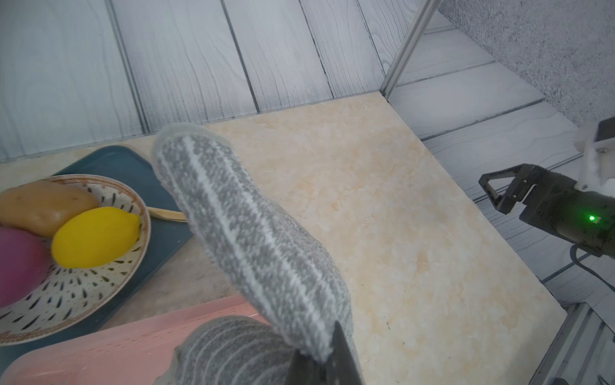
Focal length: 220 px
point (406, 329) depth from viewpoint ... 357mm
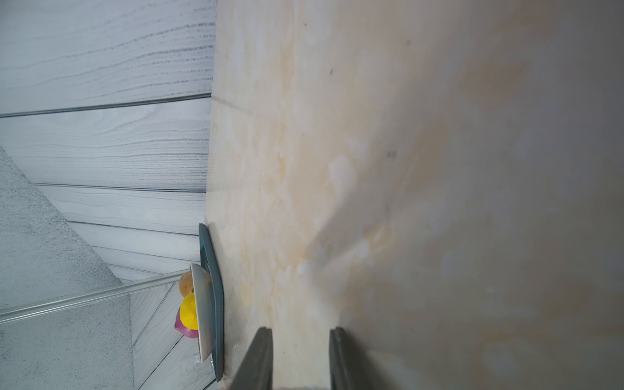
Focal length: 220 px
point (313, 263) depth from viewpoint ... 106mm
